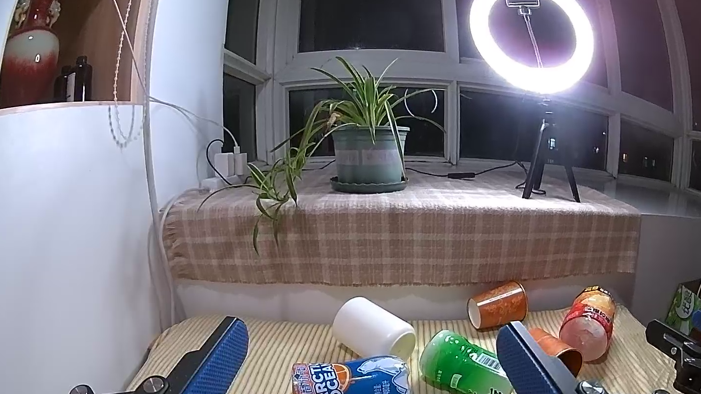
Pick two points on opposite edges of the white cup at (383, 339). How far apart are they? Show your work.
Physical span ≈ 11.3 cm
Endpoints: (337, 313), (411, 355)
Span in the image = √((411 − 337)² + (355 − 313)²) = 85 px
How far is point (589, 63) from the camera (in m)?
0.398
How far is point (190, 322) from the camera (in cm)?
45.7
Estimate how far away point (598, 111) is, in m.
1.067
